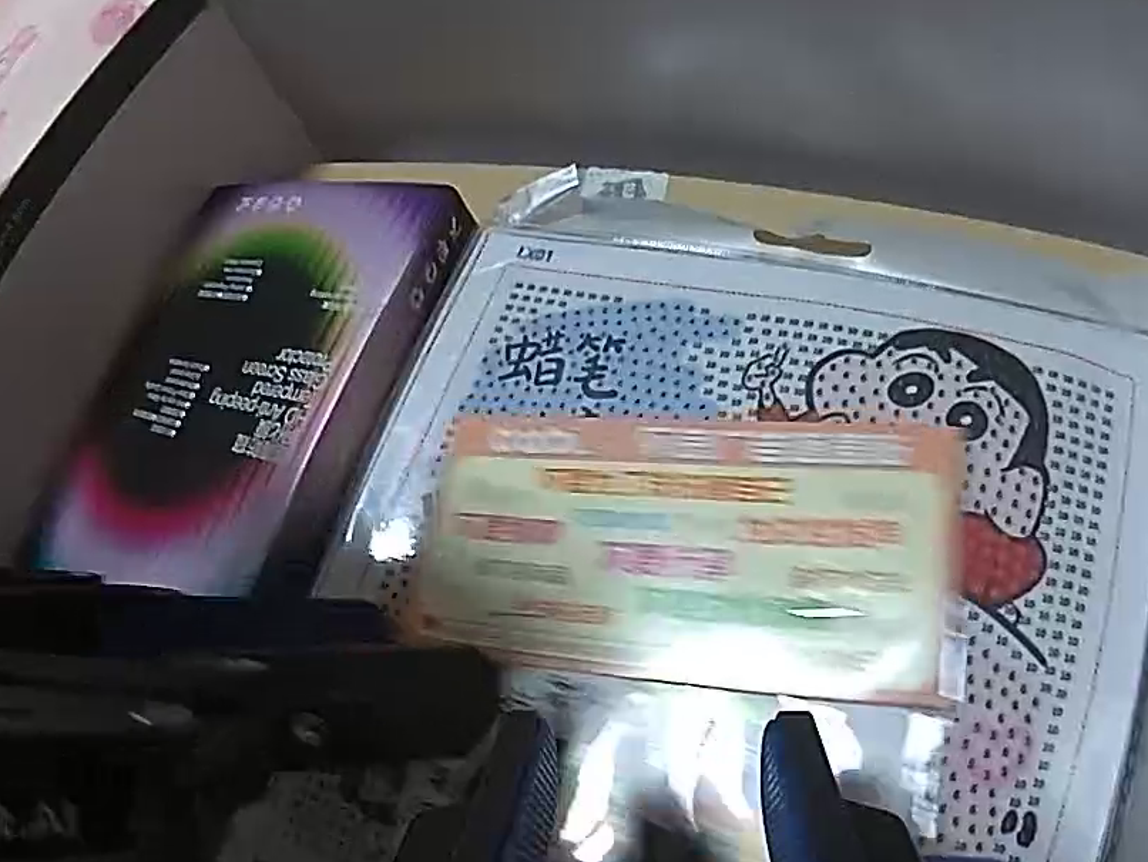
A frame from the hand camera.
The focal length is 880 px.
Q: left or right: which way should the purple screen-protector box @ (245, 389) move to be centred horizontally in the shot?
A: right
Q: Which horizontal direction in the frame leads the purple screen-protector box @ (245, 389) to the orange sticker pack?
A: right
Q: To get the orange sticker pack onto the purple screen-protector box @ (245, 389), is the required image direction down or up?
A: up
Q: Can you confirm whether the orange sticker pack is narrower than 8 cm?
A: yes
